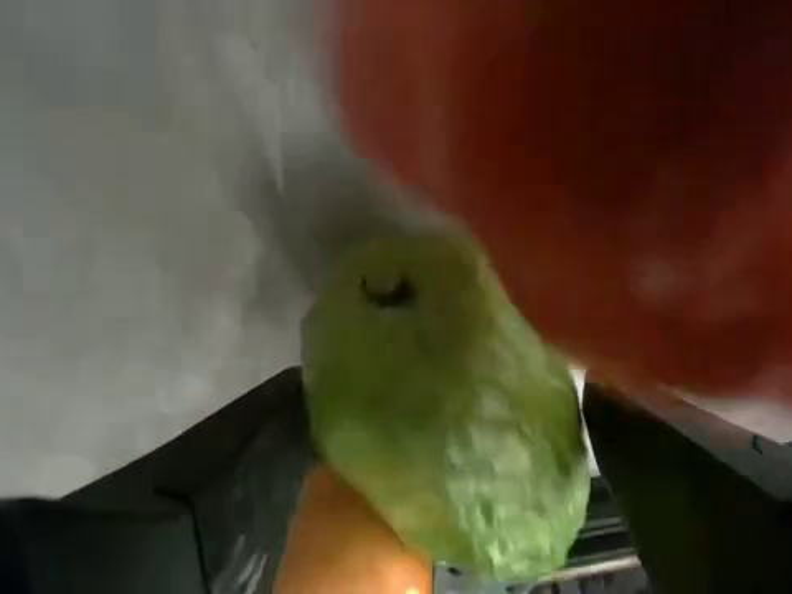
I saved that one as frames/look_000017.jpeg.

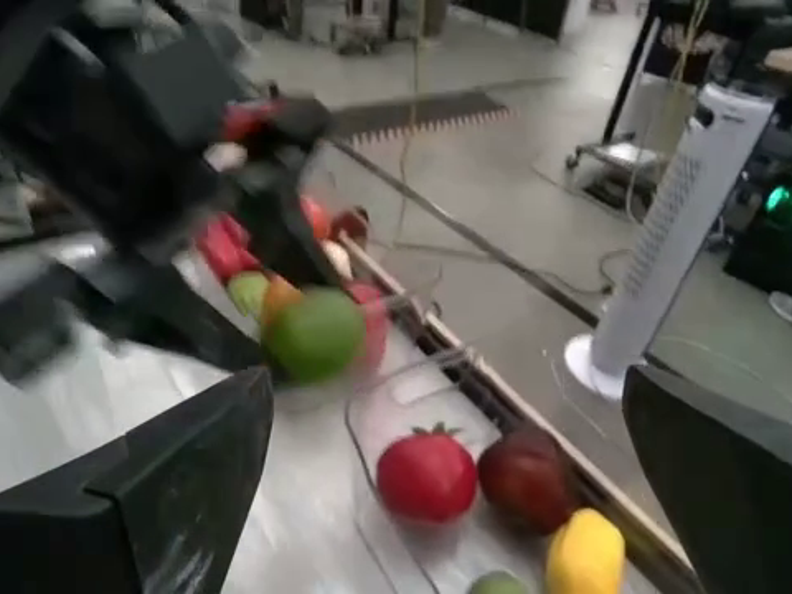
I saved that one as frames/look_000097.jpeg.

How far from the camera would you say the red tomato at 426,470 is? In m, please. The camera is 0.359 metres from the red tomato at 426,470.
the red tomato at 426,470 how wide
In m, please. I'd estimate 0.070 metres.
